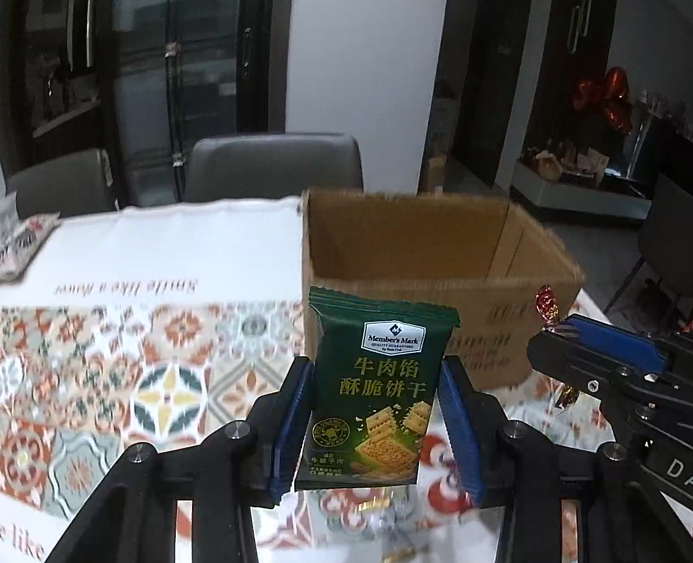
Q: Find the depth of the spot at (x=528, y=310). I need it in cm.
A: 24.9 centimetres
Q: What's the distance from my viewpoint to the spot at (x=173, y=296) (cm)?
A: 42.5 centimetres
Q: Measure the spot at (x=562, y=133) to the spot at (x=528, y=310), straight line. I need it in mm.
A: 2659 millimetres
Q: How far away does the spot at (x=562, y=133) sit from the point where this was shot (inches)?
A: 82.8 inches
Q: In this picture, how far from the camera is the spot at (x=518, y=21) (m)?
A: 1.935 metres
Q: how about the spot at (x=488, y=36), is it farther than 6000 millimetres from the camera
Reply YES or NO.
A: NO
